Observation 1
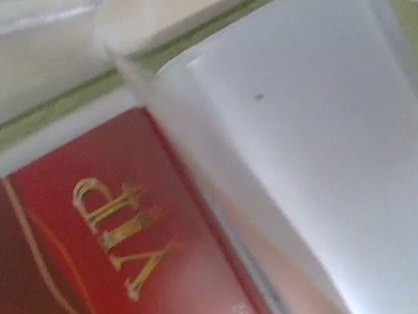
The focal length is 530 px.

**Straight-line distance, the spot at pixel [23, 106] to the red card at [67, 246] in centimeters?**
3.7cm

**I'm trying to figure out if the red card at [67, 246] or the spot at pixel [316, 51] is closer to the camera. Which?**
The red card at [67, 246]

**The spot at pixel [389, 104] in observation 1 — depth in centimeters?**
15.8cm

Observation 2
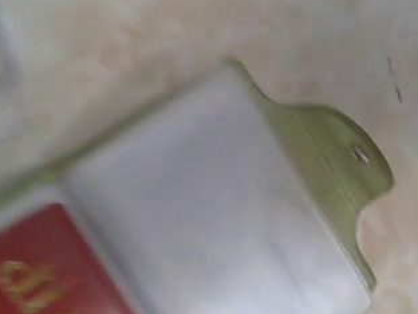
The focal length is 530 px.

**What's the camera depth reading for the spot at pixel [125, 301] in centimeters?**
16.2cm

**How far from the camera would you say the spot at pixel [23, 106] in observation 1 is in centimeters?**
12.7cm

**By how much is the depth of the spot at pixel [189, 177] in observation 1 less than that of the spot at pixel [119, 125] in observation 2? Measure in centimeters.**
6.0cm

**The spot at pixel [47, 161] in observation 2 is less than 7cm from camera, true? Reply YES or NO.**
NO

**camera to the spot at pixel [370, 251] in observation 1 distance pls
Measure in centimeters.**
14.7cm

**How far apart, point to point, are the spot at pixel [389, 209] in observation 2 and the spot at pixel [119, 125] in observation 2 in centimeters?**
11.7cm

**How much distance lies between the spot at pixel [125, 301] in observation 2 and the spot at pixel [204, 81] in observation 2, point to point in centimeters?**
8.5cm

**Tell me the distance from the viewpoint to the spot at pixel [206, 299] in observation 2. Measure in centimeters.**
17.4cm

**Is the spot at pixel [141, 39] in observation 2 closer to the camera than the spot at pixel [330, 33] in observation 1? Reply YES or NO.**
NO

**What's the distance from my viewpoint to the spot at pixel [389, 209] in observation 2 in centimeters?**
21.9cm

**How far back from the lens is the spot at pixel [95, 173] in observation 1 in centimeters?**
11.7cm

